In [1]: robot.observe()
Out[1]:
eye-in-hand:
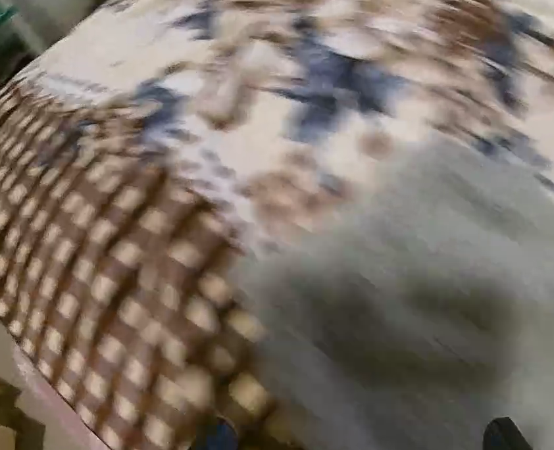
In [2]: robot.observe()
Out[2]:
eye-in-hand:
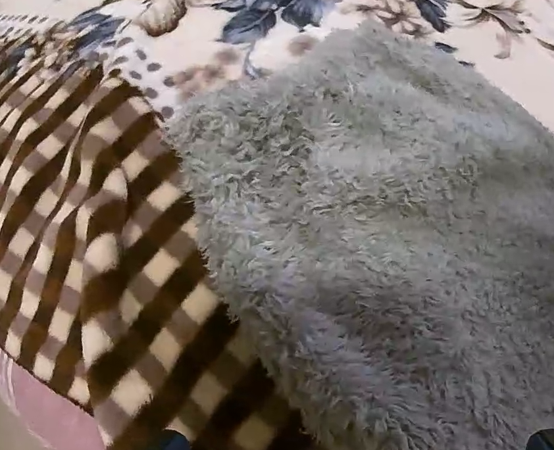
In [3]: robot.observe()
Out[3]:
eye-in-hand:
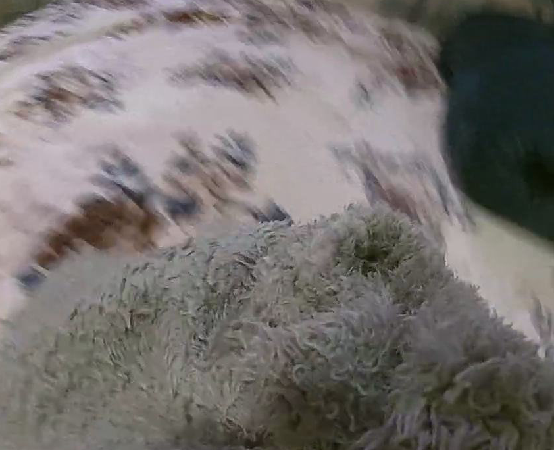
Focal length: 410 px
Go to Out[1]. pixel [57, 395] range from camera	27 cm
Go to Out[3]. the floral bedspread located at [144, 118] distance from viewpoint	60 cm
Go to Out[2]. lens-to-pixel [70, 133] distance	26 cm
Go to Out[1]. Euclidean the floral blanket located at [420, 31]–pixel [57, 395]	44 cm
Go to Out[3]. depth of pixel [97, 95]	63 cm
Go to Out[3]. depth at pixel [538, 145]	50 cm
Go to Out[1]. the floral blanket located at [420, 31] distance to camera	33 cm
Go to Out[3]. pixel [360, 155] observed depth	63 cm
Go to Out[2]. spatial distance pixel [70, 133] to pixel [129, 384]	18 cm
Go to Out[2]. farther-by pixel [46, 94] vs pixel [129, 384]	10 cm
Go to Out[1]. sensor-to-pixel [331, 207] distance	27 cm
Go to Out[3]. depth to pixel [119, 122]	58 cm
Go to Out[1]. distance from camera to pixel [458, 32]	32 cm
